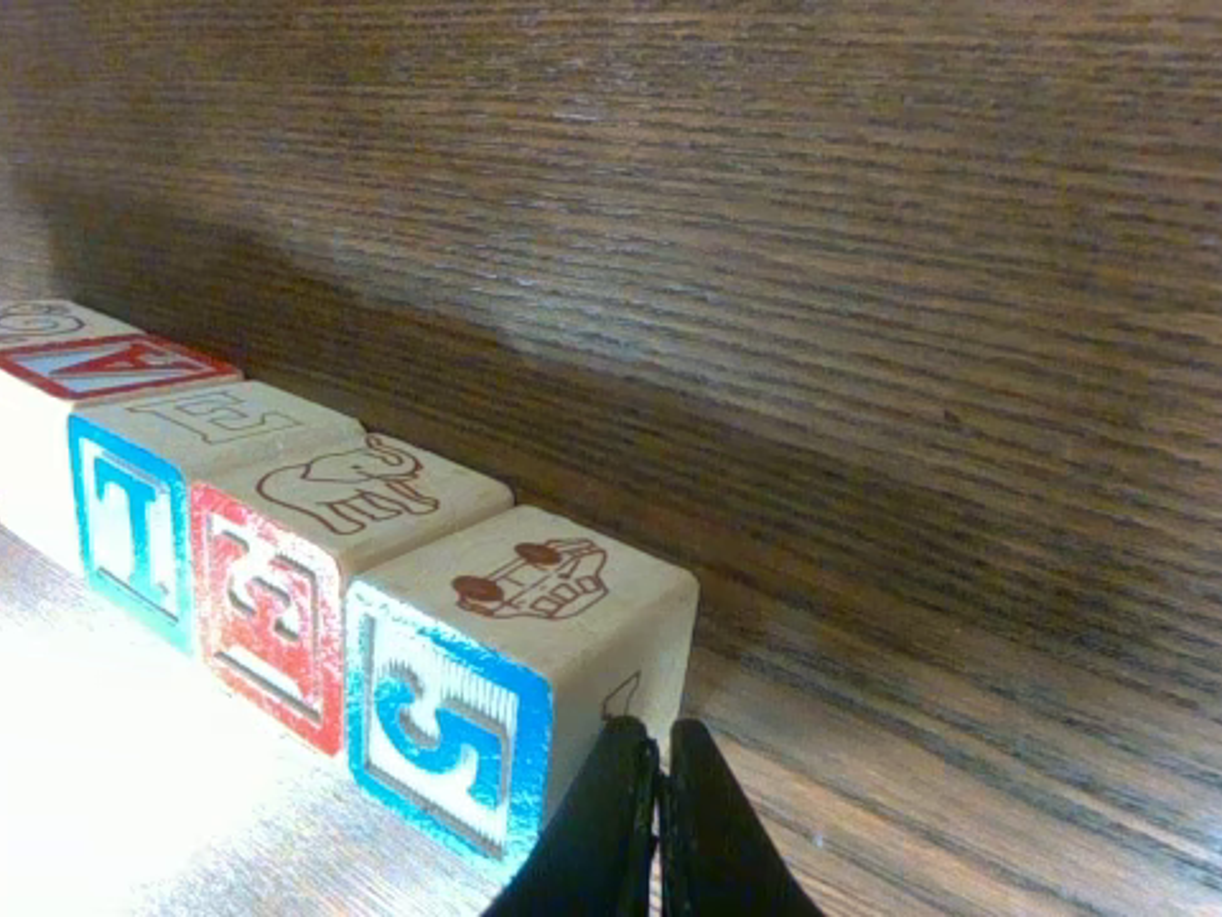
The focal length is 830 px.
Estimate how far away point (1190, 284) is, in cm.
7.3
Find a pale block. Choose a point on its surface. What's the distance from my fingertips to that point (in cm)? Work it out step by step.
Where the fingertips would meet: pixel (650, 759), depth ≈ 9.5 cm
Pale block: pixel (520, 625), depth ≈ 8.8 cm
Ahead = object depth - fingertip depth = 8.8 - 9.5 = -0.7 cm
Right of the fingertips ≈ -1.4 cm
Down from the fingertips ≈ -1.7 cm
Distance = √(ahead² + right² + down²) = √((-0.7)² + (-1.4)² + (-1.7)²) = 2.3 cm
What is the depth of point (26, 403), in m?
0.122
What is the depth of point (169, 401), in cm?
12.6
